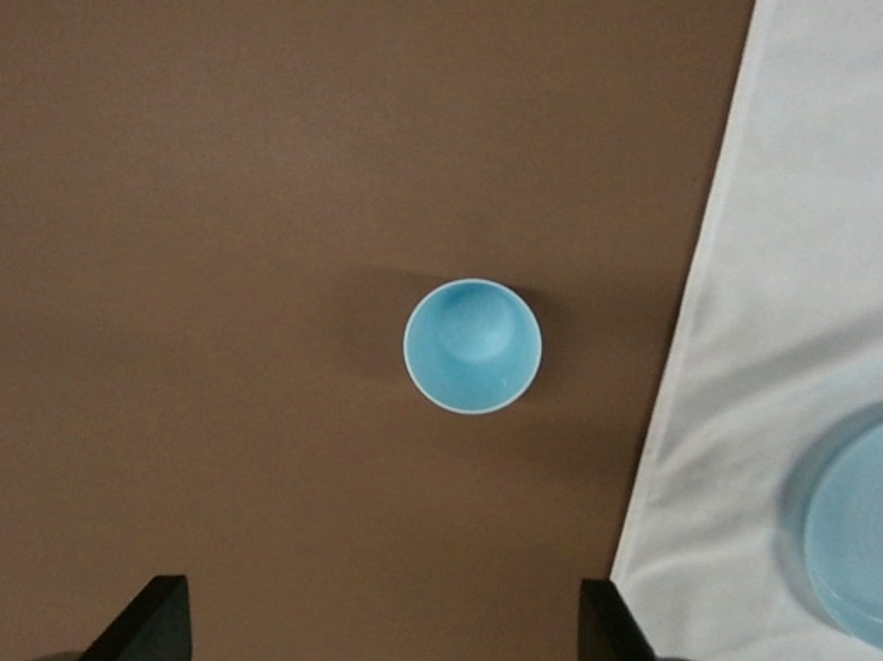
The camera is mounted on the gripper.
The blue cup @ column 470, row 347 width? Use cm. Use a full sentence. To grasp the blue cup @ column 470, row 347, the gripper must open about 8.3cm.
